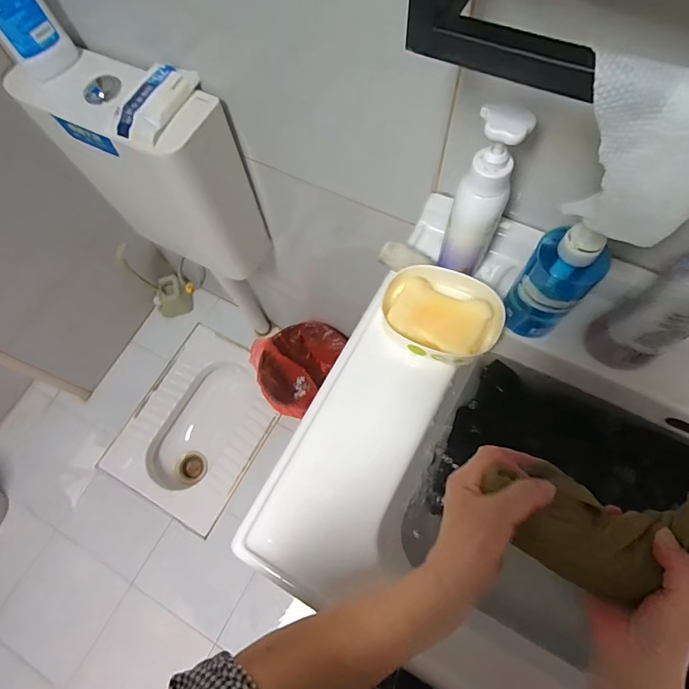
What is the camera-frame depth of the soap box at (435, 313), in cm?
49.8
